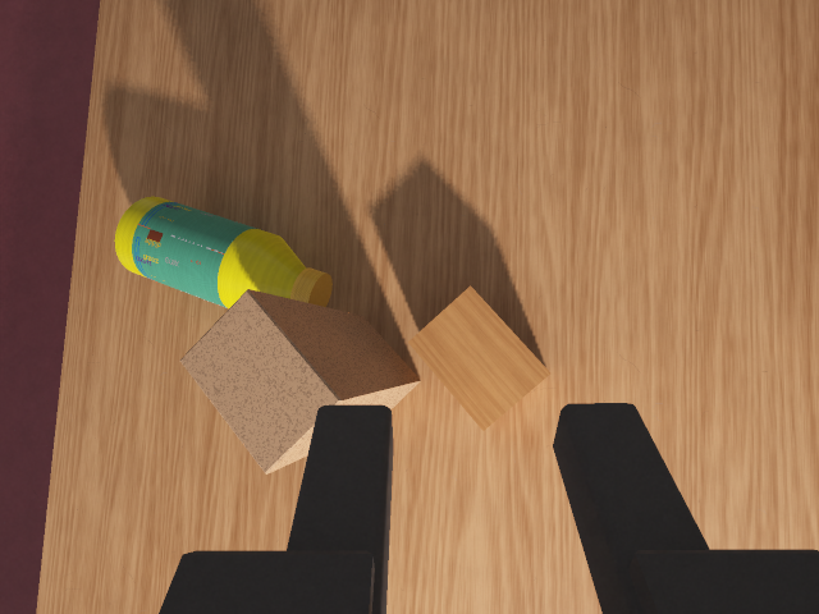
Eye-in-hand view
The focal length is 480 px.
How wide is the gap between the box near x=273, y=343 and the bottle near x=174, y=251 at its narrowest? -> Roughly 14 millimeters
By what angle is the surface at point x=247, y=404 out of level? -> Roughly 0°
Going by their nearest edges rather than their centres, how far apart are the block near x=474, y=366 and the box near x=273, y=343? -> Roughly 17 millimeters
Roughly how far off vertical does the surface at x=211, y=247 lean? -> Roughly 76°
